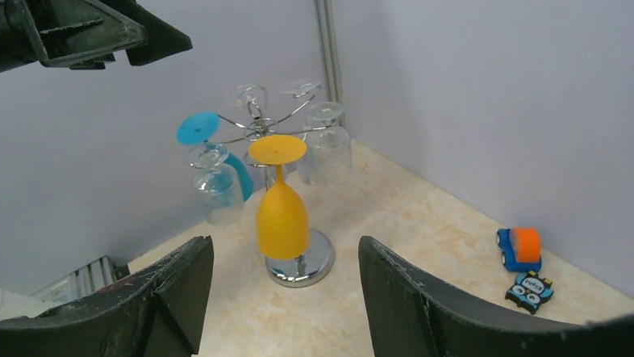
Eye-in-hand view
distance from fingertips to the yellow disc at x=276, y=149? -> ~31.9 centimeters
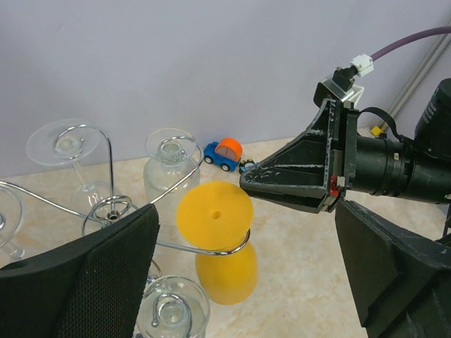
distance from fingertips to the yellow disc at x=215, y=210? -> ~15.3 centimeters
